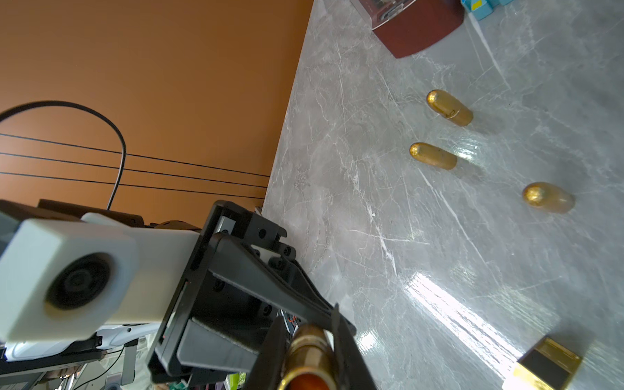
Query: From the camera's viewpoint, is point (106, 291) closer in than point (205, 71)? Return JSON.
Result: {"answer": true}
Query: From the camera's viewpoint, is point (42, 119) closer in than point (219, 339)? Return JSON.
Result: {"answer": false}
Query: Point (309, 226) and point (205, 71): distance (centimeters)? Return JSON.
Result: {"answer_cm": 42.6}
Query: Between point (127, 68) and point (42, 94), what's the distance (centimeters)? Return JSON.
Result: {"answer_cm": 15.6}
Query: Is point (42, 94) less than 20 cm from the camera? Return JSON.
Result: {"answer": false}
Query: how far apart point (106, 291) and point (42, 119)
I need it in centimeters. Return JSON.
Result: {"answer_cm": 61.2}
